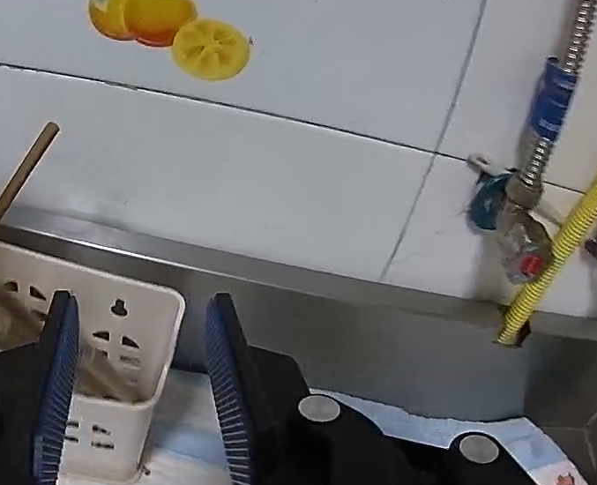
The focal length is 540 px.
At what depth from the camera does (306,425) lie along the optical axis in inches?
3.23

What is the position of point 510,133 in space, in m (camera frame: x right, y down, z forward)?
(0.146, -0.066, 0.341)

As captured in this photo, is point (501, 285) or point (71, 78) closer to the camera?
point (71, 78)

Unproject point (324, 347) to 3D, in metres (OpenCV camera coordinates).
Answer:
(0.023, 0.081, 0.416)

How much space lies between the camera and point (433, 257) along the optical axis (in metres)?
0.400

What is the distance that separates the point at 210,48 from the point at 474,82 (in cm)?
16.7

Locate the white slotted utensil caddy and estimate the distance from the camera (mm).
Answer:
[120,350], 326 mm

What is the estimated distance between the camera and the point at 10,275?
0.969 ft

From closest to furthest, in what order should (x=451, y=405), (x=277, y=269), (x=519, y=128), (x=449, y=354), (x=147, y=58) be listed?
1. (x=147, y=58)
2. (x=519, y=128)
3. (x=277, y=269)
4. (x=449, y=354)
5. (x=451, y=405)

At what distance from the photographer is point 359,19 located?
0.296 m

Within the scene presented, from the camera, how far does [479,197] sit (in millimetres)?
361

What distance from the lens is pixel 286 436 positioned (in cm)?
8.3

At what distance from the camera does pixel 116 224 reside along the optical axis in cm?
37.7

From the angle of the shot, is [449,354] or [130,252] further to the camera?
[449,354]

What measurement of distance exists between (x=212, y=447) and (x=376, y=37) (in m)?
0.302

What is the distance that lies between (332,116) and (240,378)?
0.859ft

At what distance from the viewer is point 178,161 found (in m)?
0.348

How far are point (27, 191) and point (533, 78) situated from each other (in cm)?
36.2
